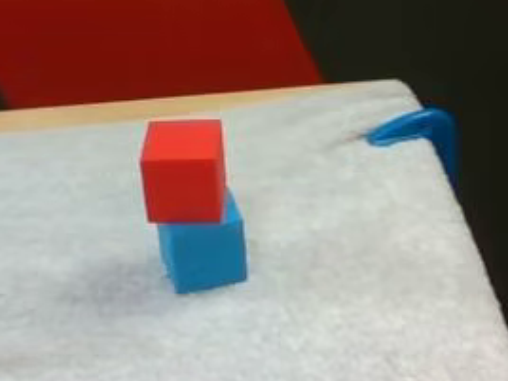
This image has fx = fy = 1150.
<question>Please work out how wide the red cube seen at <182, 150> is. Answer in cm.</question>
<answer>4.1 cm</answer>
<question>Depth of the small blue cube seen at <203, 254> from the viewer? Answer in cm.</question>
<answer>60.2 cm</answer>
